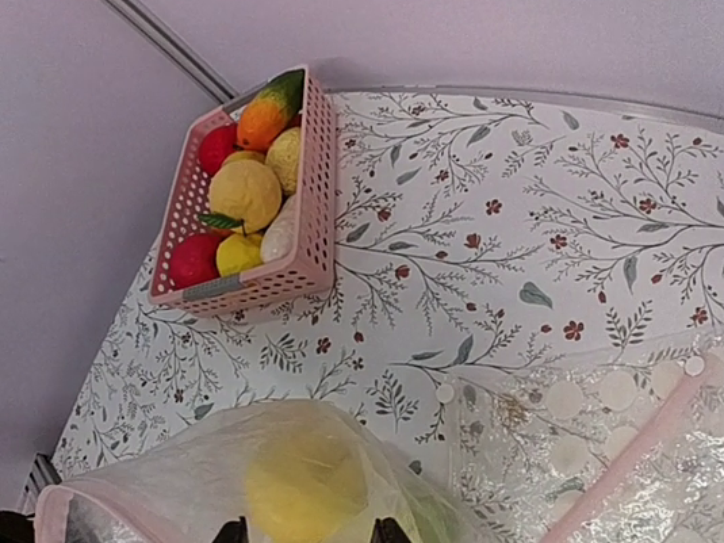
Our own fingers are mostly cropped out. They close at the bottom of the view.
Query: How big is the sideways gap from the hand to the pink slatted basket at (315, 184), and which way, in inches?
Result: 0.6 inches right to line up with the pink slatted basket at (315, 184).
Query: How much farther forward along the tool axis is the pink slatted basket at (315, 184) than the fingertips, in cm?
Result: Roughly 42.1 centimeters ahead of the tips.
